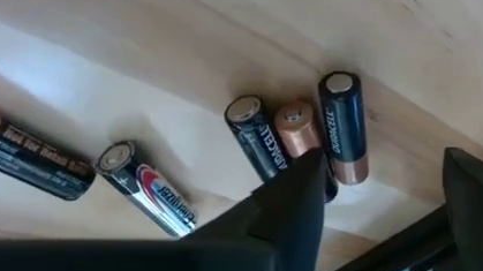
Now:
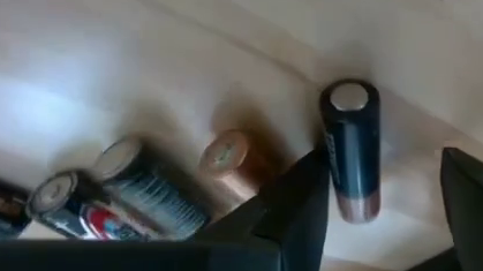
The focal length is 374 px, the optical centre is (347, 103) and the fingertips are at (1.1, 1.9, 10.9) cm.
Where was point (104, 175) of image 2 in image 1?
[151, 144]
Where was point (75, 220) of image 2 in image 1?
[132, 179]
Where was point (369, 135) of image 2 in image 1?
[355, 112]
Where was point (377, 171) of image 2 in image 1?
[365, 138]
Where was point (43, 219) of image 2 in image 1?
[109, 176]
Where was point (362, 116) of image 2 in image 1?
[349, 97]
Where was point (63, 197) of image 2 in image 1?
[125, 159]
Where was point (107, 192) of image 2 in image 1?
[157, 156]
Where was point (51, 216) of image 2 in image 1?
[115, 174]
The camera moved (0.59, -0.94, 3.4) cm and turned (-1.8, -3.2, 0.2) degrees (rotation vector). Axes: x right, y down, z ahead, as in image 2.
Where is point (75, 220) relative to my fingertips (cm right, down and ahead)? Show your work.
Match in image 1: (132, 179)
Lens distortion: small
Without the rotation = (132, 179) rotated by (1.8, 3.2, -0.2) degrees = (160, 165)
Disparity in x = 160 - 75 = 85 px
Pixels from centre = 160 - 347 = -187 px
Depth = (focal length · move right - pixels from centre · move ahead) / disparity = (374 · 0.59 - (-187) · 3.4) / 85 = (220.66 - (-635.8)) / 85 = 856.46 / 85 = 10.1 cm
Right of the camera ≈ -7.5 cm
Down from the camera ≈ 3.2 cm
Offset = (right, down, depth) - fingertips = (-7.5, 3.2, 10.1) - (1.1, 1.9, 10.9) = (-8.6, 1.3, -0.8) cm
Is that point where the fingertips would close? no
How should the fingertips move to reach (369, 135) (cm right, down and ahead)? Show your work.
Match in image 1: (355, 112)
Lens distortion: small
Without the rotation = (355, 112) rotated by (1.8, 3.2, -0.2) degrees = (376, 100)
Disparity in y = 100 - 135 = -35 px
Pixels from centre = 100 - 103 = -3 px
Depth = (focal length · move down - pixels from centre · move ahead) / disparity = (374 · (-0.94) - (-3) · 3.4) / (-35) = (-351.56 - (-10.2)) / (-35) = -341.36 / (-35) = 9.8 cm
Right of the camera = (x - centre x) · depth / focal length = (369 - 347) · 9.8 / 374 = 0.6 cm
Down from the camera = (y - centre y) · depth / focal length = (135 - 103) · 9.8 / 374 = 0.8 cm
Offset = (right, down, depth) - fingertips = (0.6, 0.8, 9.8) - (1.1, 1.9, 10.9) = (-0.5, -1.1, -1.1) cm
Is that point where the fingertips would close? maybe
